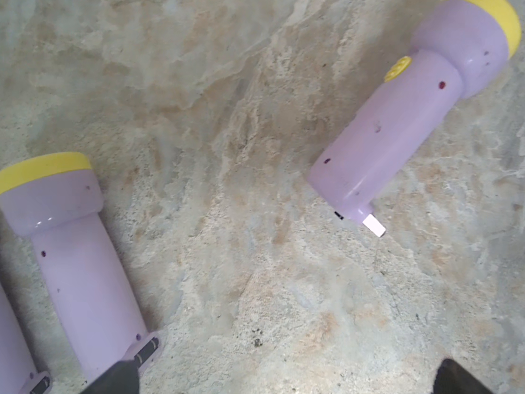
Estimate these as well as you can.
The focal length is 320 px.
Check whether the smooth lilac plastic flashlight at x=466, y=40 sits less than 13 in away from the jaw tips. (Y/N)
Y.
